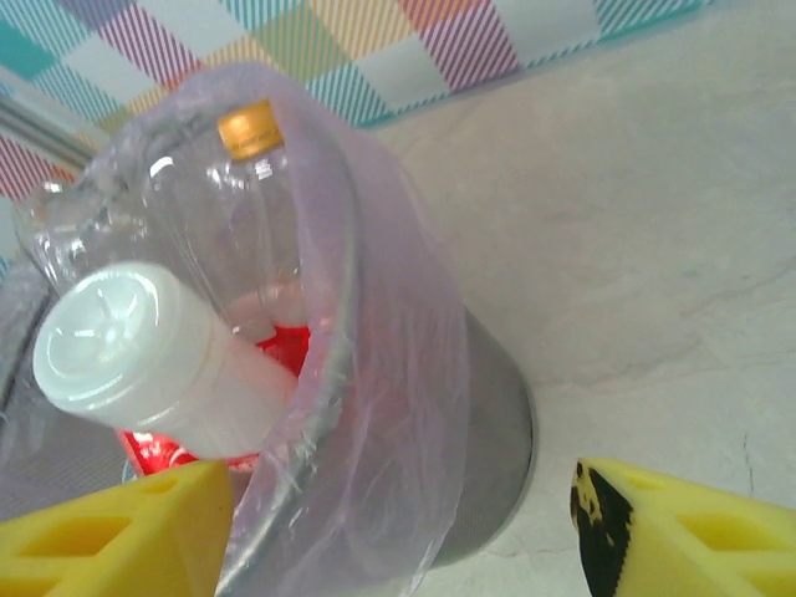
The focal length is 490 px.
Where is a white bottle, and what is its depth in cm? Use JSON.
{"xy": [133, 355], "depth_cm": 15.3}
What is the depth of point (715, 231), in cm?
37.1
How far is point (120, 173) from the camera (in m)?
0.288
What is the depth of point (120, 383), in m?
0.152
